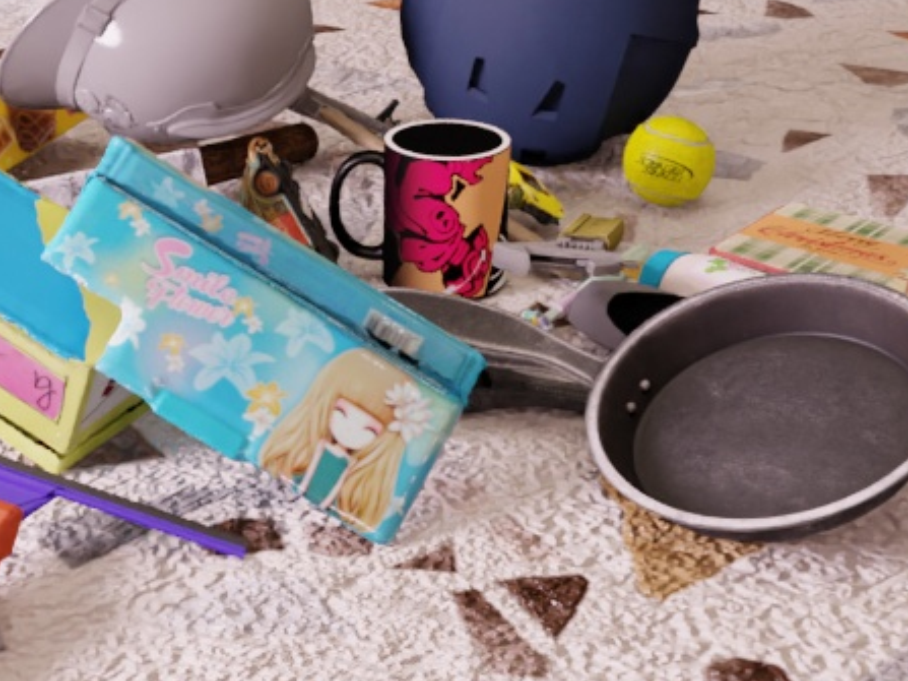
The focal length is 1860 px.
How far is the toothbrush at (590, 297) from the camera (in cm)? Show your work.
Opposite edges: (527, 257), (666, 306)
Actual span across the view ~ 9.4 cm
Span in the image = sqrt((666 - 527)**2 + (306 - 257)**2) = 147 px
Distance = focal length * actual span / span in the image = 1860 * 9.4 / 147 = 118.9 cm
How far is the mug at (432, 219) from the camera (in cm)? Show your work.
Opposite edges: (329, 208), (506, 208)
Actual span across the view ~ 11.6 cm
Span in the image = 506 - 329 = 177 px
Distance = focal length * actual span / span in the image = 1860 * 11.6 / 177 = 121.9 cm
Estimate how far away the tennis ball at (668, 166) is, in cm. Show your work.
Opposite edges: (621, 159), (716, 159)
Actual span across the view ~ 6.9 cm
Span in the image = 716 - 621 = 95 px
Distance = focal length * actual span / span in the image = 1860 * 6.9 / 95 = 135.1 cm
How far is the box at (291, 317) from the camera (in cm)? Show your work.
Opposite edges: (56, 230), (440, 457)
Actual span across the view ~ 23.2 cm
Span in the image = sqrt((440 - 56)**2 + (457 - 230)**2) = 446 px
Distance = focal length * actual span / span in the image = 1860 * 23.2 / 446 = 96.8 cm
